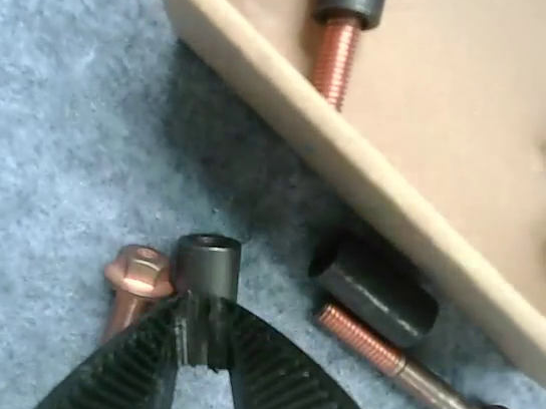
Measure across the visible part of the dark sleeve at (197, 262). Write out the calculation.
Actual size: about 1.9 cm
Edge pixels: (171, 258), (239, 270)
Size in the image = sqrt((239 - 171)^2 + (270 - 258)^2) = 69 px
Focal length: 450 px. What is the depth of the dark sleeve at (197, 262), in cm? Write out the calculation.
Depth = focal length * actual size / size in the image = 450 * 1.9 / 69 = 12.4 cm
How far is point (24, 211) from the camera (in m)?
0.131
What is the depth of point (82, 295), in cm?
13.5
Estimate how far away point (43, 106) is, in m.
0.126
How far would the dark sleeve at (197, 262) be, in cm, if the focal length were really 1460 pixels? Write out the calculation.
Depth = focal length * actual size / size in the image = 1460 * 1.9 / 69 = 40.2 cm
